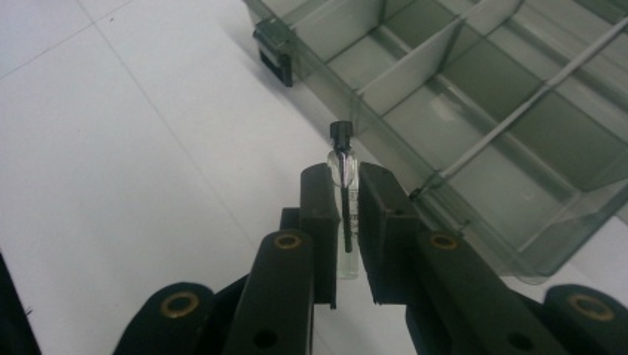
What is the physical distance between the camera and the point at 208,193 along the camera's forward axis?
0.172 m

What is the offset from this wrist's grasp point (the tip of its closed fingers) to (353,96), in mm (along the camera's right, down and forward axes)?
(8, -41, 26)

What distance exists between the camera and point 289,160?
175mm

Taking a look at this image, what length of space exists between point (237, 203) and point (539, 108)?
0.492ft

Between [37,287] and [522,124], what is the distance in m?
0.256

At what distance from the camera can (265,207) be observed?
0.167 meters

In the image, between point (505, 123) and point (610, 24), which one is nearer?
point (505, 123)

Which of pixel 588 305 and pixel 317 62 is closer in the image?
pixel 588 305

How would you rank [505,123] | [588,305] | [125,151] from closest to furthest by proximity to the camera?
[588,305], [505,123], [125,151]

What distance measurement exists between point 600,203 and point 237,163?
165 millimetres

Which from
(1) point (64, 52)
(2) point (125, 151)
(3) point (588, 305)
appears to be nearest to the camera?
(3) point (588, 305)

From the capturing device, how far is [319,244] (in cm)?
7.6

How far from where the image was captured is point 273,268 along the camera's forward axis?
0.063m

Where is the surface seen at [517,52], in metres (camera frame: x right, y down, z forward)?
(0.118, -0.072, 0.185)

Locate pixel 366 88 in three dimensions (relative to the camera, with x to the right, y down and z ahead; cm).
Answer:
(2.3, -3.8, 13.7)

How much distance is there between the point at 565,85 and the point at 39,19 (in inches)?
13.23

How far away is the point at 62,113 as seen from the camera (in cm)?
19.5

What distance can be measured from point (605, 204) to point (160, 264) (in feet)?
0.645

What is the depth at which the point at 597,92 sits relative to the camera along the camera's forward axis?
17.4 centimetres

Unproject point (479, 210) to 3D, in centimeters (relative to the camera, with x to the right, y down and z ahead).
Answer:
(8.2, 1.7, 15.8)

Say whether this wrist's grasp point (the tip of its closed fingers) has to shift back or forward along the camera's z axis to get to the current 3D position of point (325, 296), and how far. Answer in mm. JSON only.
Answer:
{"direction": "back", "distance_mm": 36}

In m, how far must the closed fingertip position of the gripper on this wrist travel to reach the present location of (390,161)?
0.048

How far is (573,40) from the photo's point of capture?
186mm

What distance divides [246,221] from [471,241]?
0.105m

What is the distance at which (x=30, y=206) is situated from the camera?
177 millimetres

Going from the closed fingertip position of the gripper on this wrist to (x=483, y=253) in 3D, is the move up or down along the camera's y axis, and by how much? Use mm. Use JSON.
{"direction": "down", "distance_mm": 24}

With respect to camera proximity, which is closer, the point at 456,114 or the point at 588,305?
the point at 588,305
